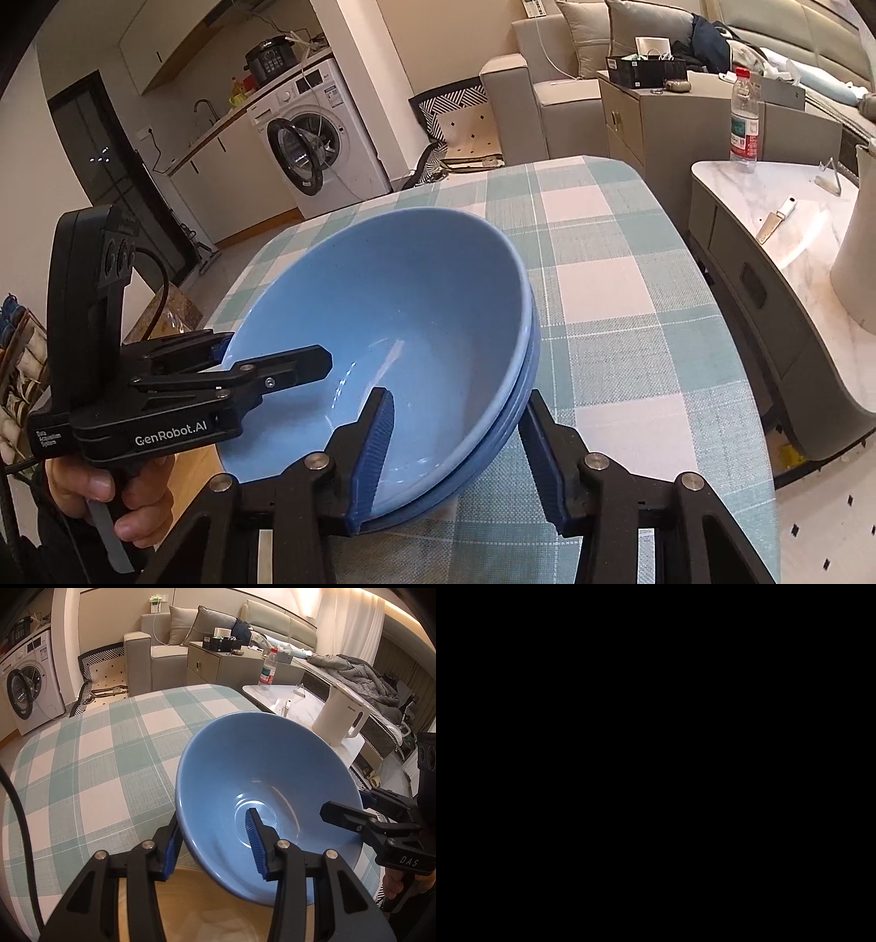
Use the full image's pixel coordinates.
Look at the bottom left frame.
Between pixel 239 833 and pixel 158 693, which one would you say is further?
pixel 158 693

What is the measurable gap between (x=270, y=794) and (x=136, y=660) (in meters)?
1.256

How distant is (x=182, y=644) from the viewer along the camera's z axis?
1266 millimetres

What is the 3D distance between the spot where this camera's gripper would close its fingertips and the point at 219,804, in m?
0.021

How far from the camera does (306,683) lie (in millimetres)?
1295

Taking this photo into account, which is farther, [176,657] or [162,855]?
[176,657]

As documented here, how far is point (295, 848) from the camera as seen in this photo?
0.234 ft

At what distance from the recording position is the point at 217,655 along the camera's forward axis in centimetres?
66.2

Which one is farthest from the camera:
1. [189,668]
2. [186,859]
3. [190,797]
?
[189,668]

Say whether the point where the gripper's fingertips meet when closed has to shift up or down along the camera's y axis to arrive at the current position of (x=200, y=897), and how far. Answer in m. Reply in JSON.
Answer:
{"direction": "down", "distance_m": 0.099}

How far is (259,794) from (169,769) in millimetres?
144

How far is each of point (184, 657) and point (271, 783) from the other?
50.48 inches

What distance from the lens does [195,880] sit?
135 millimetres

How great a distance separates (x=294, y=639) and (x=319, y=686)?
1648mm

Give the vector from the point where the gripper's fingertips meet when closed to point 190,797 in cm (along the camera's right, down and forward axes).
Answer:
(-1.7, -1.6, -2.0)

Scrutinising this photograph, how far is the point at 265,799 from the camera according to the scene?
0.178 metres

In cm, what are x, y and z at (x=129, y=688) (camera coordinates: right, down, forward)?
(-67.5, -62.6, 105.5)

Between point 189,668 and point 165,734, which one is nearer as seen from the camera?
point 165,734

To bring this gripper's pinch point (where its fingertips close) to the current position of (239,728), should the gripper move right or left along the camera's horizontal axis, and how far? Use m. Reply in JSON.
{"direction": "right", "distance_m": 0.023}

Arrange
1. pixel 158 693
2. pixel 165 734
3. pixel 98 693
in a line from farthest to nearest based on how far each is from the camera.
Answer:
1. pixel 98 693
2. pixel 158 693
3. pixel 165 734

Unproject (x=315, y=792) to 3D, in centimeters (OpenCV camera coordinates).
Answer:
(11.0, 2.7, 16.1)

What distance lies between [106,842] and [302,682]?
1.802 meters

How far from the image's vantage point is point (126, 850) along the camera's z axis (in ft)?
0.541

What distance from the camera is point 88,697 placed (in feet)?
3.737

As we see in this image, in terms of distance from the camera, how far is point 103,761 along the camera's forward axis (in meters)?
0.240

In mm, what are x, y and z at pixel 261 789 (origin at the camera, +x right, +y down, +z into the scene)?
(49, 24, 180)

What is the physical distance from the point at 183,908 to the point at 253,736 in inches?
7.88
